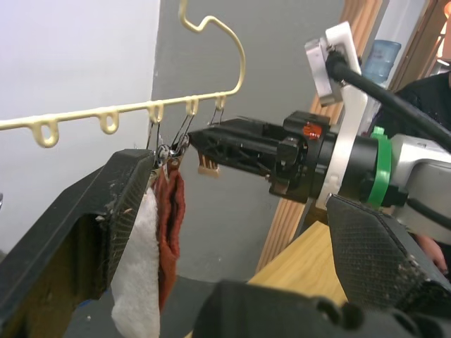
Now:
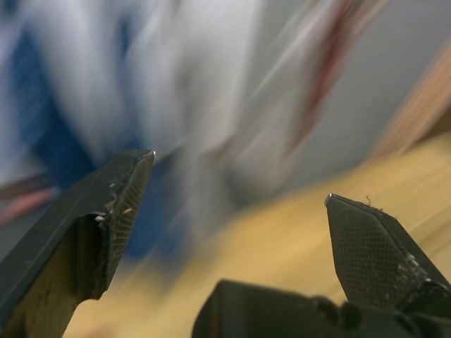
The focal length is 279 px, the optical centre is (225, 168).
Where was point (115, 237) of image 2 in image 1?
on the gripper
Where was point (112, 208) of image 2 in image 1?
on the gripper
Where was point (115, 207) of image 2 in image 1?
on the gripper
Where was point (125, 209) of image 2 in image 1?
on the gripper
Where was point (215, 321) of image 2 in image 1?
on the gripper
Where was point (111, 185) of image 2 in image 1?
on the gripper
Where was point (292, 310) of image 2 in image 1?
on the gripper
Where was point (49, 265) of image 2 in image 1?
on the gripper
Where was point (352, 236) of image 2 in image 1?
on the gripper
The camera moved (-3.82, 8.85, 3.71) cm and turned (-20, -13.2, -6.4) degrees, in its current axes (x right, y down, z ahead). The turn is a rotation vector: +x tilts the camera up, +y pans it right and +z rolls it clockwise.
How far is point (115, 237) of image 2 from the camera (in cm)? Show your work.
Match in image 1: it moves with the camera, so can't triangulate
Depth ≈ 6.7 cm
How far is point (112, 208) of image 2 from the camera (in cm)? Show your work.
Match in image 1: it moves with the camera, so can't triangulate
Depth ≈ 6.4 cm
